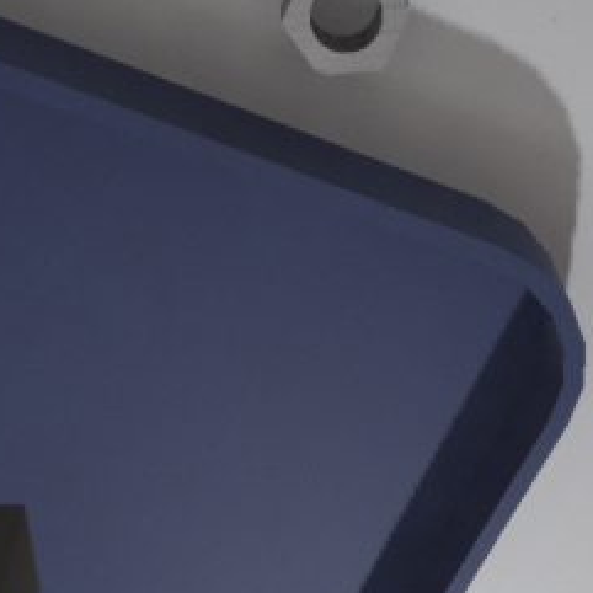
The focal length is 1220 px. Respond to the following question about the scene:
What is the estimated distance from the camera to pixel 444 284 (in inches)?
12.81

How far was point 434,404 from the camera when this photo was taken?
0.343m

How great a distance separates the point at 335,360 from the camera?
33.6 cm

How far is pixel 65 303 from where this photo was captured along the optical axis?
32.6 centimetres

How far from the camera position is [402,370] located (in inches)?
13.30

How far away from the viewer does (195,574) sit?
0.371 metres

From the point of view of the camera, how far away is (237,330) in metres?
0.331

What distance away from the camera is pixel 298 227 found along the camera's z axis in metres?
0.317

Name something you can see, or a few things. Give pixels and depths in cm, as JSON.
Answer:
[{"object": "nut", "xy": [353, 45], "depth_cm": 29.0}, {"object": "tray", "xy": [102, 380], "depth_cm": 33.7}]
